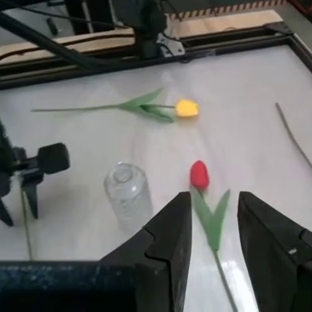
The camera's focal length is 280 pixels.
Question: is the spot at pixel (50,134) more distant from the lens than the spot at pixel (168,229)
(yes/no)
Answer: yes

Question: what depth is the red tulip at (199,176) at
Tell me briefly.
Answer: 17.8 in from the camera.

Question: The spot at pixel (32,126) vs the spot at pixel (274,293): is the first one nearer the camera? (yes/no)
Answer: no

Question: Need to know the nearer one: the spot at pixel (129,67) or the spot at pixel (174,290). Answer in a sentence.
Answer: The spot at pixel (174,290) sits closer.

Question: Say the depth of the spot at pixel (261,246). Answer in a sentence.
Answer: I'd say 3.0 in.

